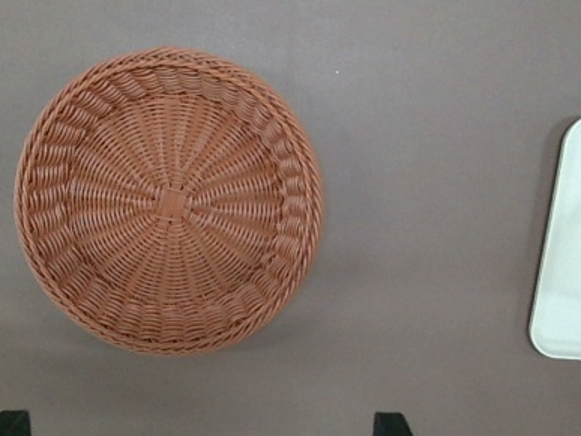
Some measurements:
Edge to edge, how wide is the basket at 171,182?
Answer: 292 mm
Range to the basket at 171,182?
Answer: 596 mm
